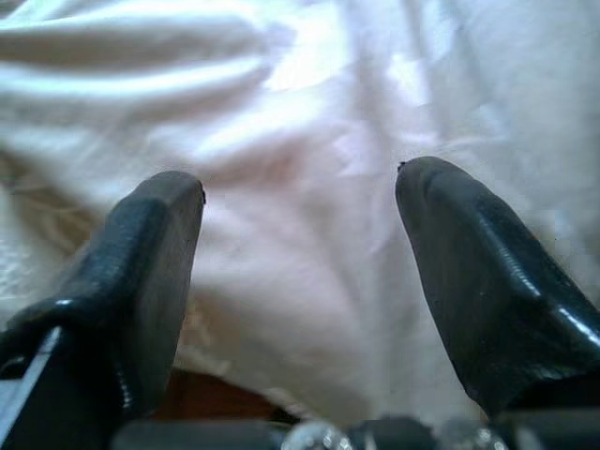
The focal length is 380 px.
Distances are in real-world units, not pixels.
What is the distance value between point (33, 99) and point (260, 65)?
0.112m

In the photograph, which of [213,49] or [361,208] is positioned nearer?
[361,208]

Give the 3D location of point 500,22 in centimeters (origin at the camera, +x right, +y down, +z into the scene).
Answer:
(8.5, -8.3, 15.5)

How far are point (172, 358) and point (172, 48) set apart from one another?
149mm

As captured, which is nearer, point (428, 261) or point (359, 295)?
point (428, 261)

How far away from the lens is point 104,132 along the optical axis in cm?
17.4

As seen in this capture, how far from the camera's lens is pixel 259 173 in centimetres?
15.4

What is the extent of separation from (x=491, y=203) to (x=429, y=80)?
3.98 inches

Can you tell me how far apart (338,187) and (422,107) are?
46mm

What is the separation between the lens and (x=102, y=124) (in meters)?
0.174

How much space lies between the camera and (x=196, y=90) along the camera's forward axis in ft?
0.552

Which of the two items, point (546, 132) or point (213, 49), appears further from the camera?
point (213, 49)

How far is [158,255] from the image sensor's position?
0.063 m

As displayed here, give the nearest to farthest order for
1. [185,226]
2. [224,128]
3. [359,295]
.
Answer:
[185,226]
[359,295]
[224,128]

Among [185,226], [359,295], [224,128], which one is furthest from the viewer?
[224,128]

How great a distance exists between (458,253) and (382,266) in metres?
0.066

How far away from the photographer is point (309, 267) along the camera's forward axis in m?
0.144

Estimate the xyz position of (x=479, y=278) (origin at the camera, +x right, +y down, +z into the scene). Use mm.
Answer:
(31, 10, 63)

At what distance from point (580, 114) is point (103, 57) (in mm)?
206

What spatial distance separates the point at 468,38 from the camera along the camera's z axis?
0.509 feet

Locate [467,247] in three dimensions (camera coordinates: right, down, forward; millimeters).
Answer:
(30, 4, 66)

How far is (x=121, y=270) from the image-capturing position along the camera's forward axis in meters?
0.056

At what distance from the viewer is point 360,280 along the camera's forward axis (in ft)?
0.448
